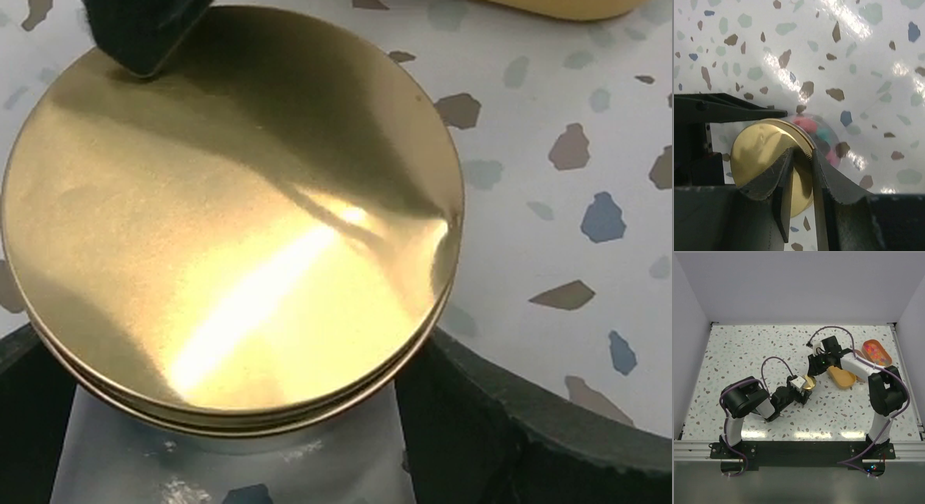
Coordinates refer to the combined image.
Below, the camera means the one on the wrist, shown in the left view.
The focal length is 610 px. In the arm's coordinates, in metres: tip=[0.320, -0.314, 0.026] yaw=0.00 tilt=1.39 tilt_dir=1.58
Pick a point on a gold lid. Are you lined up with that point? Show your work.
Gold lid: at (228, 220)
Going straight down, the gripper lands at: (235, 325)
Error right in the picture ~ 0.002 m
Error up in the picture ~ -0.002 m
Picture right, in the arm's axes = (cos(yaw), sin(yaw)) = (cos(0.00), sin(0.00)) = (1.000, 0.000)
Picture up, in the arm's axes = (-sin(yaw), cos(yaw)) = (0.000, 1.000)
Move = error right * picture right + error up * picture up = 0.002 * (1.000, 0.000) + (-0.002) * (0.000, 1.000) = (0.002, -0.002) m
Target = tip + move = (0.320, -0.314) + (0.002, -0.002) = (0.322, -0.316) m
Distance to move = sqrt(0.002**2 + (-0.002)**2) = 0.003 m
Lined up (within 0.02 m)? 0.003 < 0.02, so yes
